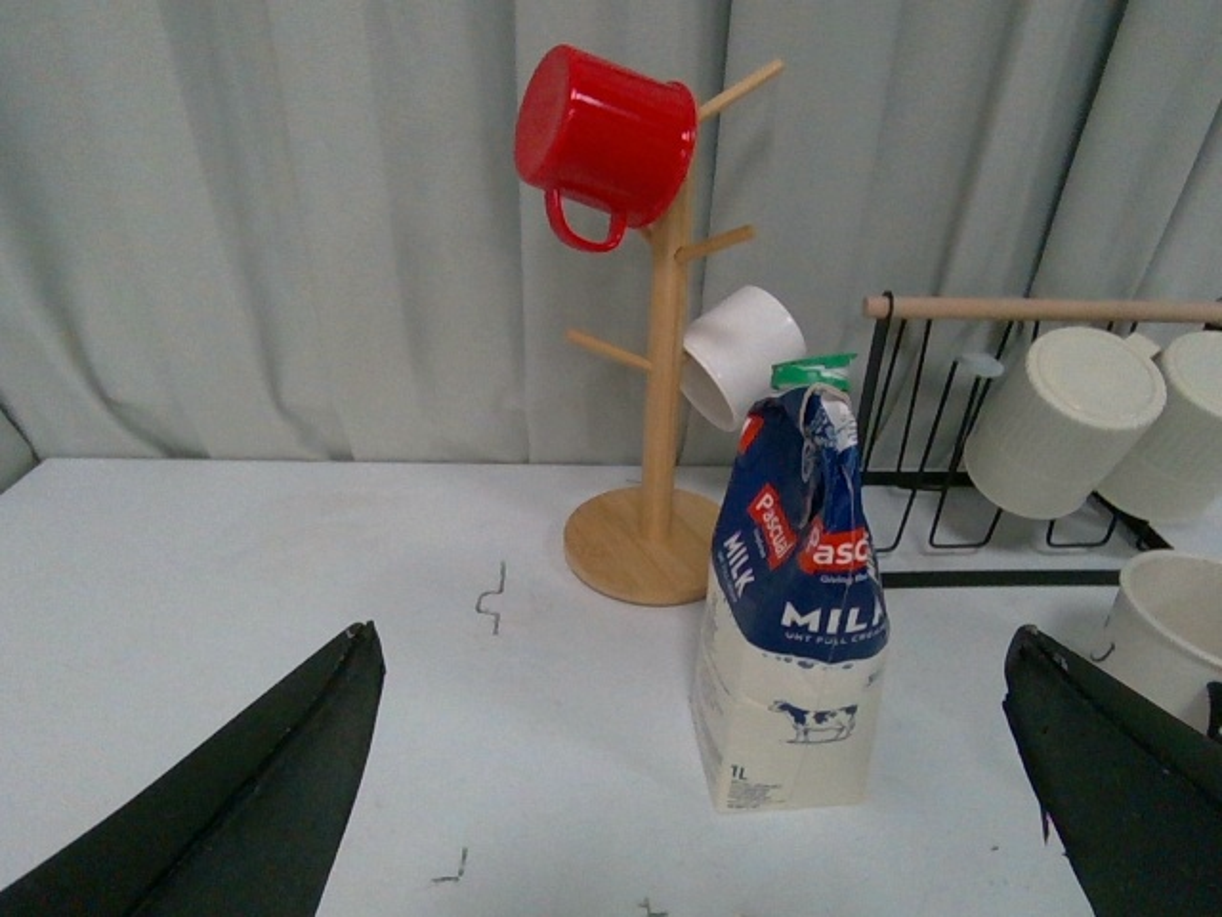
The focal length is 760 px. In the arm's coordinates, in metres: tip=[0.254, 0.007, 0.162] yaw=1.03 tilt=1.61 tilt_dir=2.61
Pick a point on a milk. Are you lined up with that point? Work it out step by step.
Milk: at (795, 608)
Spot straight below the gripper: below the picture
Error right in the picture ≈ 0.065 m
Error up in the picture ≈ 0.152 m
Picture right, in the arm's axes = (cos(yaw), sin(yaw)) = (cos(1.03), sin(1.03)) = (0.515, 0.857)
Picture up, in the arm's axes = (-sin(yaw), cos(yaw)) = (-0.857, 0.515)
Move = error right × picture right + error up × picture up = 0.065 × (0.515, 0.857) + 0.152 × (-0.857, 0.515) = (-0.097, 0.134) m
Target = tip + move = (0.254, 0.007) + (-0.097, 0.134) = (0.157, 0.141) m
Length of the move = √((-0.097)² + 0.134²) = 0.165 m
Lined up (within 0.02 m)? 0.165 ≥ 0.02, so no
